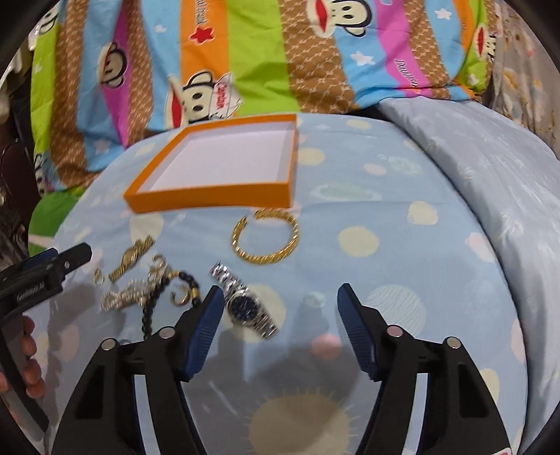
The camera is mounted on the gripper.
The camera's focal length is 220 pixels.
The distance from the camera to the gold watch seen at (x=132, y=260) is 18.6 cm.
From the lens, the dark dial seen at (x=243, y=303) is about 14.1 cm away.
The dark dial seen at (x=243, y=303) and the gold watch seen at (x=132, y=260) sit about 13.8 cm from each other.
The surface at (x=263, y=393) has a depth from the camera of 11.0 cm.
